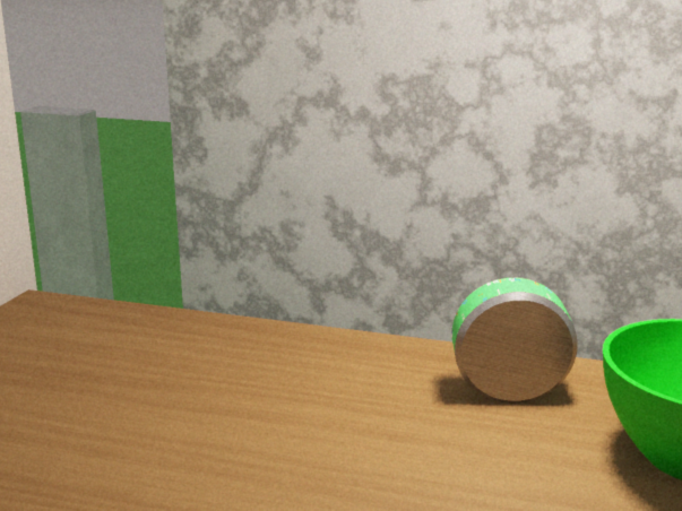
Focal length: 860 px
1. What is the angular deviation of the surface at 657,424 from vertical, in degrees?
Approximately 15 degrees.
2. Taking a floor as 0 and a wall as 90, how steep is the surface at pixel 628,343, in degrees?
Approximately 82 degrees.
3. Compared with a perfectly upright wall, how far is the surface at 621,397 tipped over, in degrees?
Approximately 12 degrees.
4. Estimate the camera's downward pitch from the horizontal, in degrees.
Approximately 20 degrees.
